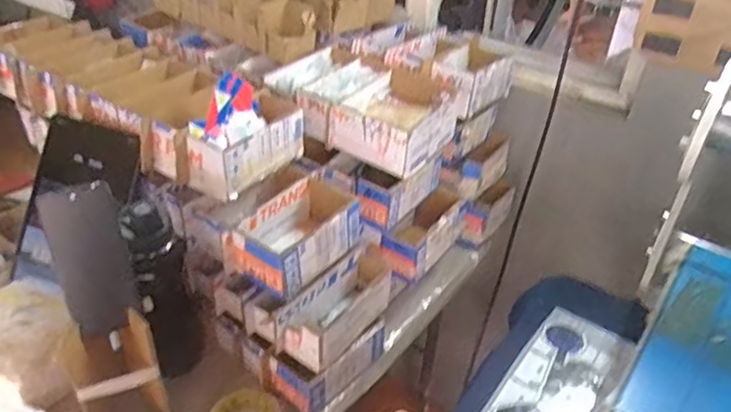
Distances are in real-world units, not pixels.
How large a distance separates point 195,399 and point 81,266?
28.7 centimetres

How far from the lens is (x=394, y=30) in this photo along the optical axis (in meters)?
1.101

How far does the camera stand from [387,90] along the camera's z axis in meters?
0.954

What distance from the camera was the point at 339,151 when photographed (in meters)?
0.895

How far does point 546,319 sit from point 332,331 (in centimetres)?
27.9

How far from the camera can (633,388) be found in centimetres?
53.9

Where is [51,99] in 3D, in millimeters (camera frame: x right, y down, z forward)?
(-490, -166, 907)

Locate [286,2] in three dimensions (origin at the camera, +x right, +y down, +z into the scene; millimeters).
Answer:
(-133, -342, 978)

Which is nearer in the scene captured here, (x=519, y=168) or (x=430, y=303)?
(x=430, y=303)

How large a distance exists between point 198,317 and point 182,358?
0.069m

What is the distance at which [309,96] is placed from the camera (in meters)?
0.878

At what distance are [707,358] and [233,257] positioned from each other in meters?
0.552

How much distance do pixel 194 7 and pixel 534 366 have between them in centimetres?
81.2

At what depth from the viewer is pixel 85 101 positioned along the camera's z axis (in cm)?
86.5

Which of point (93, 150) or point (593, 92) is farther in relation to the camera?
point (593, 92)

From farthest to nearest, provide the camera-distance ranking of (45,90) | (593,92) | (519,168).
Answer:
(519,168), (593,92), (45,90)

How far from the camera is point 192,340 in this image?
2.783 feet

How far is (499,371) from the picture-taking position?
69.9 cm

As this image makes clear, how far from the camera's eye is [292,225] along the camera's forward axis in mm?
842

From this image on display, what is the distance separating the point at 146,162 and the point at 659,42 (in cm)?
77.5

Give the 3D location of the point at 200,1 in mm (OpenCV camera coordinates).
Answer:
(-292, -361, 1025)

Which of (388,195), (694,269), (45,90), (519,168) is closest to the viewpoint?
(694,269)

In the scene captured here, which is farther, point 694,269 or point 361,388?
point 361,388
